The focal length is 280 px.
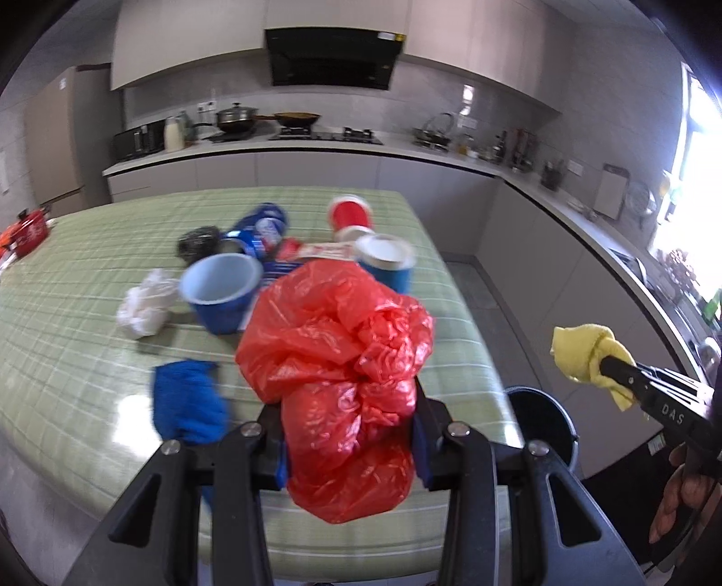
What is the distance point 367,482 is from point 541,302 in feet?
5.18

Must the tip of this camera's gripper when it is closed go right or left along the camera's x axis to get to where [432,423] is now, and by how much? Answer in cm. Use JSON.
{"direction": "right", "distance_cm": 2.6}

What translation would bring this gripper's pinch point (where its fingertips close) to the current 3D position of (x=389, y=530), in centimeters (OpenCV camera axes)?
(2.6, 11.8, 1.3)

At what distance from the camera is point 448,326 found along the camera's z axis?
299mm

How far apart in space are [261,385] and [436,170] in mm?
1797

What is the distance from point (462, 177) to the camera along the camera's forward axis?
157.1cm

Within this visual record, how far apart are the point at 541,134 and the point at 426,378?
253.0 cm

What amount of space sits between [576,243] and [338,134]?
1599mm

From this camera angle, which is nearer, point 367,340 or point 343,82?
point 367,340

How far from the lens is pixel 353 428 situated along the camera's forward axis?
84 millimetres

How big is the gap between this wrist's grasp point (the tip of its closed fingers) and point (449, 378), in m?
0.15

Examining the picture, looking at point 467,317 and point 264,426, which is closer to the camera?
point 264,426

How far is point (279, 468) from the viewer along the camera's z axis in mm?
66

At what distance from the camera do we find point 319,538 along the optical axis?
0.447ft

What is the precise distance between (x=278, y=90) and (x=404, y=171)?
1.16 meters

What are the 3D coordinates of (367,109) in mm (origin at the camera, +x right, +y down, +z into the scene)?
(120, -1498, 1682)

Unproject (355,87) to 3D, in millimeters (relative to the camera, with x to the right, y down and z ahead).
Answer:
(24, -1626, 1555)

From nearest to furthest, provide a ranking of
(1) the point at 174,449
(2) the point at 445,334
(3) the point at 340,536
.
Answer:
(1) the point at 174,449, (3) the point at 340,536, (2) the point at 445,334

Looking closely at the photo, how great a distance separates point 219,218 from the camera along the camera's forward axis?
1.496 ft

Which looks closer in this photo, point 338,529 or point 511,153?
point 338,529

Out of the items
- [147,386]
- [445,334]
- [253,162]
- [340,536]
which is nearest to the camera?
[340,536]

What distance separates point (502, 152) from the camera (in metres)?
1.69

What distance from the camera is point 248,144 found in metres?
1.38

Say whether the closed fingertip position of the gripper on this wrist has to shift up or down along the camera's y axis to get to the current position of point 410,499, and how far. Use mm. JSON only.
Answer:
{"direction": "down", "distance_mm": 103}

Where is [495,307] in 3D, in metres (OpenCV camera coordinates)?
(0.976, -0.010, 1.703)

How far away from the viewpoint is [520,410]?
49.8 centimetres

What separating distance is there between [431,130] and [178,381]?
2.23 m
